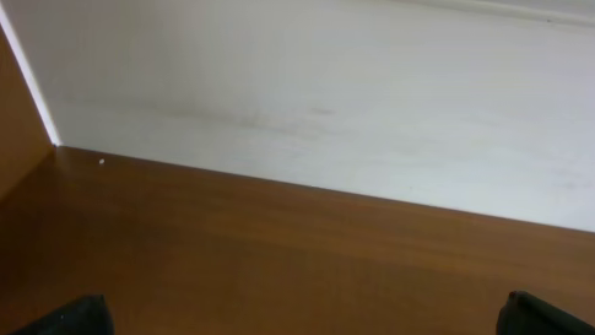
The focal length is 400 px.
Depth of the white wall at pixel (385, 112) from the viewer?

0.647 meters.

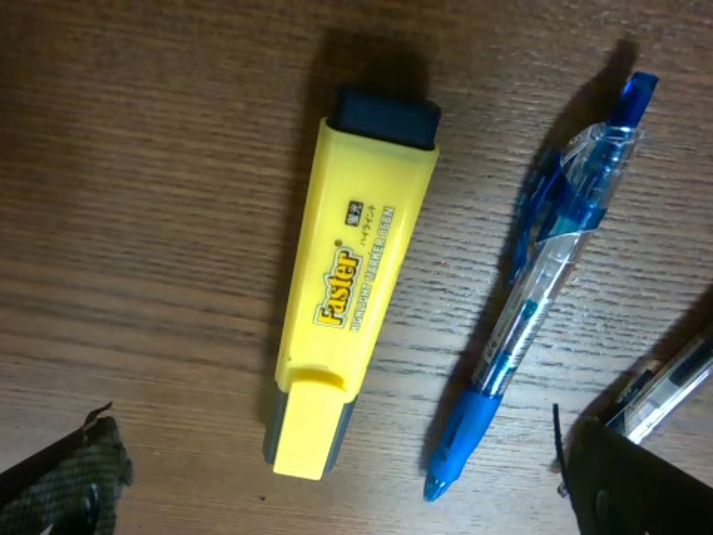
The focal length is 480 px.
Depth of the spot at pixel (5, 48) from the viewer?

0.102 meters.

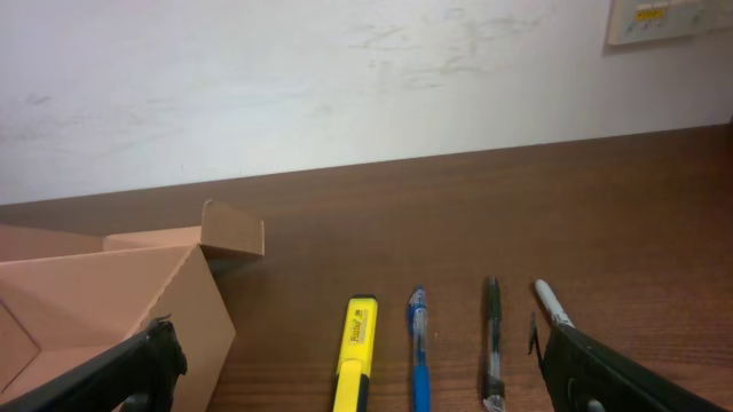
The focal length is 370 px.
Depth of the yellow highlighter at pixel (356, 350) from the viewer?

0.282 meters.

